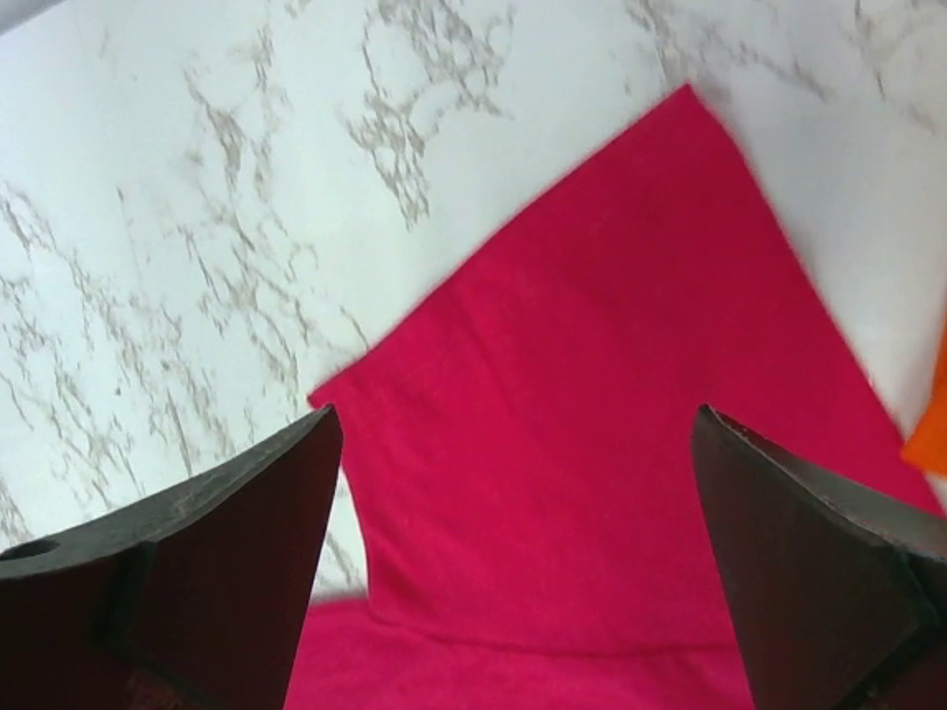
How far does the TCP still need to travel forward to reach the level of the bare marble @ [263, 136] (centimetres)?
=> Around 15.2 cm to go.
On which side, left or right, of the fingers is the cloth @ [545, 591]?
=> Right.
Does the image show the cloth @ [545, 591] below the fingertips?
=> Yes.
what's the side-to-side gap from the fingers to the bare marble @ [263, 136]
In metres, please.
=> My estimate is 0.103 m to the left.
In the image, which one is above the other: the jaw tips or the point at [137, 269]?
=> The point at [137, 269] appears above the jaw tips in the image.
